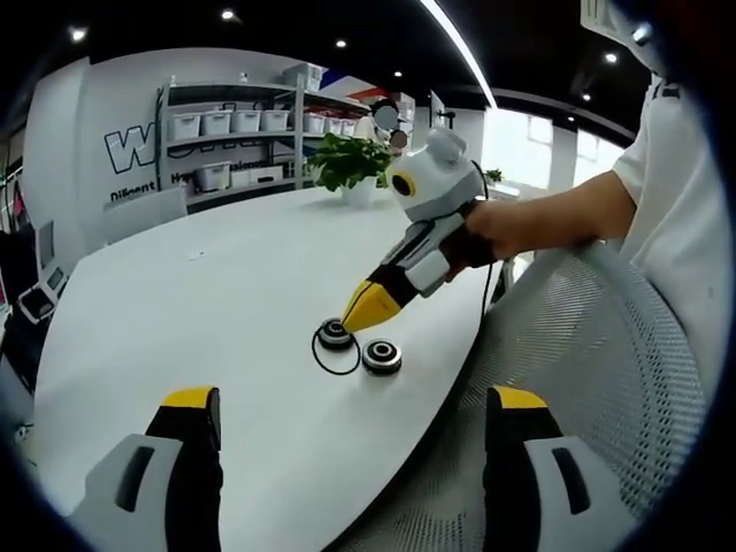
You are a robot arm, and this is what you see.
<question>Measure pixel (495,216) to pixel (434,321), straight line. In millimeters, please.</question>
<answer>Approximately 174 mm.</answer>
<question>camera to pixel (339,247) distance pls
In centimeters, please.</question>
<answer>I'd say 55.0 cm.</answer>
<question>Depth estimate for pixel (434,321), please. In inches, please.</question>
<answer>Its depth is about 12.9 in.</answer>
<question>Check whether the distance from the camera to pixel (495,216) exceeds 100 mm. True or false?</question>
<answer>true</answer>
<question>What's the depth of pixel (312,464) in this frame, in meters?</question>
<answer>It's roughly 0.153 m from the lens.</answer>
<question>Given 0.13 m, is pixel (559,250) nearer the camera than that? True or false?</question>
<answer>false</answer>
